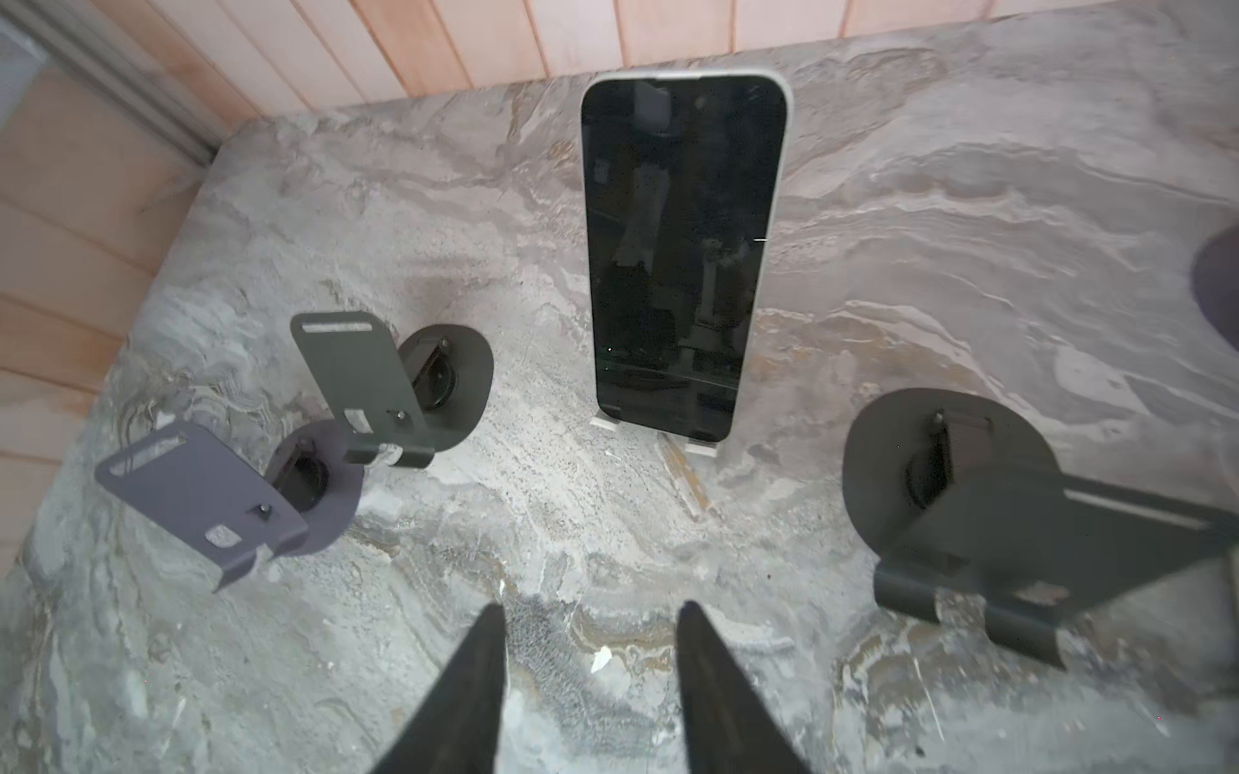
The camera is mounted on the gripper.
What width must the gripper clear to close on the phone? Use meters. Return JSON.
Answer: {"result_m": 0.068}
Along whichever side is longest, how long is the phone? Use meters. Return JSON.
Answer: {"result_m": 0.144}
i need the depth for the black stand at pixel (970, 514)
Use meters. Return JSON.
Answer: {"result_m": 0.132}
